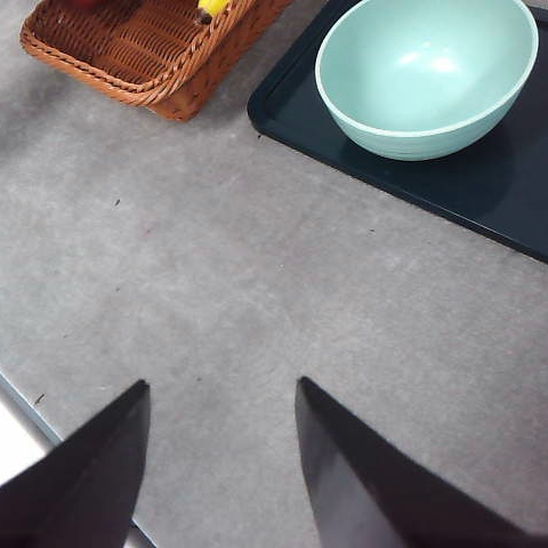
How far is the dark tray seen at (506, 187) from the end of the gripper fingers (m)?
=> ~0.259 m.
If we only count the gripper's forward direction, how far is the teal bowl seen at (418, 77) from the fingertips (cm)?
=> ~27.3 cm.
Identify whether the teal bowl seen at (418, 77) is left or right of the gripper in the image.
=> Right.
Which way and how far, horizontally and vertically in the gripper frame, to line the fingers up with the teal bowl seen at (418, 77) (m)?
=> Right: 0.135 m / up: 0.069 m.
